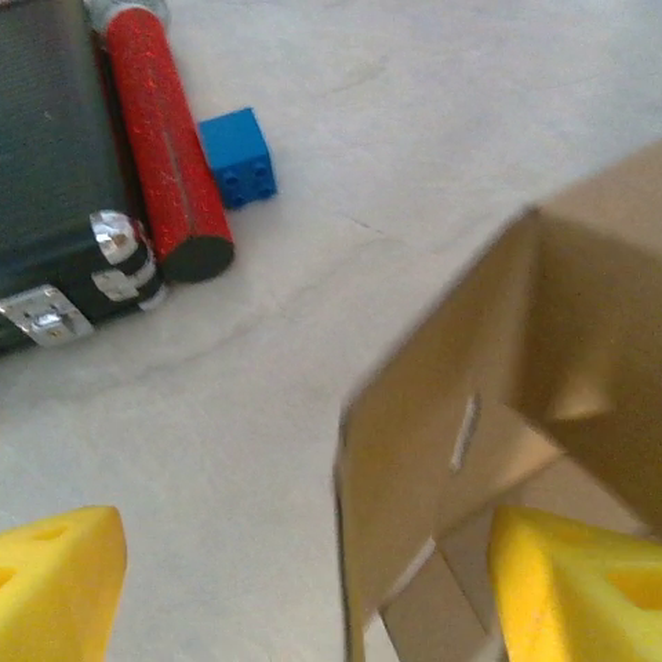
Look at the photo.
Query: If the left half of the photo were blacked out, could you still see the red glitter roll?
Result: no
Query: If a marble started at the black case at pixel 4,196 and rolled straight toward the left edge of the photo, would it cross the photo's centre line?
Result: no
